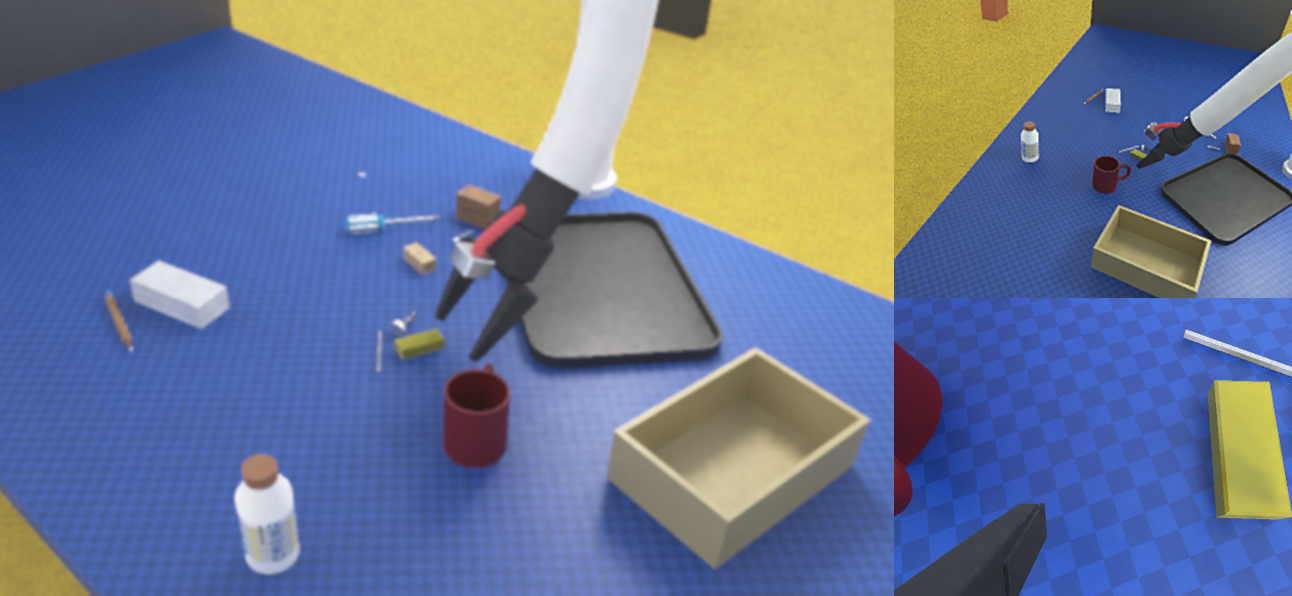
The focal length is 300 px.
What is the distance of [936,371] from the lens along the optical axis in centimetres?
15.9

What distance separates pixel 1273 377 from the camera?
0.133m

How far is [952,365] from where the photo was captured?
0.521ft

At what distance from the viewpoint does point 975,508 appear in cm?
13.5

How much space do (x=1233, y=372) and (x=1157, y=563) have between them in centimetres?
9.3

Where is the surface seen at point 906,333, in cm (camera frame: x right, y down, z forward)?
(-9.8, -6.2, 16.9)

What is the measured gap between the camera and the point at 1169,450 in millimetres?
130

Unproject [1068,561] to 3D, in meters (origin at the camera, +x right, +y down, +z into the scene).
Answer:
(-0.008, 0.043, 0.124)

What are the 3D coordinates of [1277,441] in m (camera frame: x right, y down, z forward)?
(0.072, -0.002, 0.109)

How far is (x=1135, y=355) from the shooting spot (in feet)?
0.481

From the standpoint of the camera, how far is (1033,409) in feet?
0.477

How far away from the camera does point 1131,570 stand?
0.392 feet

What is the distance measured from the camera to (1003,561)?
0.239 ft
